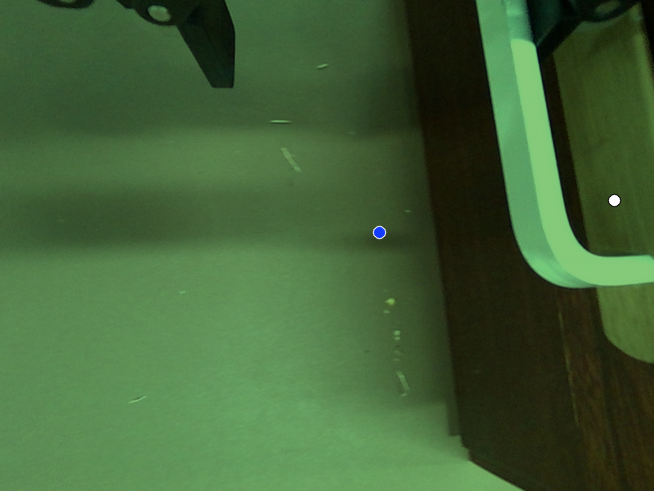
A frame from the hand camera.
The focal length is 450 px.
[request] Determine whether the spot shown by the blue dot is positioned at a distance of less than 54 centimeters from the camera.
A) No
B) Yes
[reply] B)
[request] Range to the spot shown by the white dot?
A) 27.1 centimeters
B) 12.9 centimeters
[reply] B)
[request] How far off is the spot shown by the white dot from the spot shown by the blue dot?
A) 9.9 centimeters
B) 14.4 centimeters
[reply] B)
